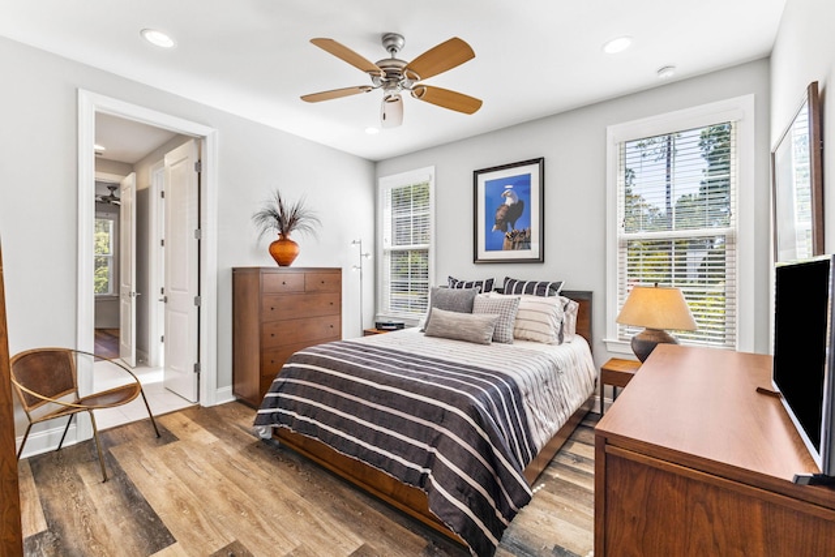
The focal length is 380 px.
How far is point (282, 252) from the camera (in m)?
3.670
